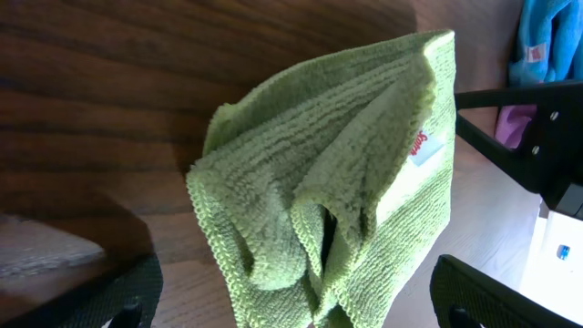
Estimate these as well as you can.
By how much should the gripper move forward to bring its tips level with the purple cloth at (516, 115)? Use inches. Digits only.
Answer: 10.4
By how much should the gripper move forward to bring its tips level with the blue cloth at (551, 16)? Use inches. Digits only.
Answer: 12.2
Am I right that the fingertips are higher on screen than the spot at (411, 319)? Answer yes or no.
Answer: Yes.
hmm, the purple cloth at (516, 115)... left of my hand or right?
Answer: right
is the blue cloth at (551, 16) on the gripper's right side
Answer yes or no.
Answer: Yes.
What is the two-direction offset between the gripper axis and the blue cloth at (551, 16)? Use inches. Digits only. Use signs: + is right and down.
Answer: [11.8, -3.0]
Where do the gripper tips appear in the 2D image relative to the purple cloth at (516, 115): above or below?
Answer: Below.
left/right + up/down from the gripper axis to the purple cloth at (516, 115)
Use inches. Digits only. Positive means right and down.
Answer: [10.3, 1.1]
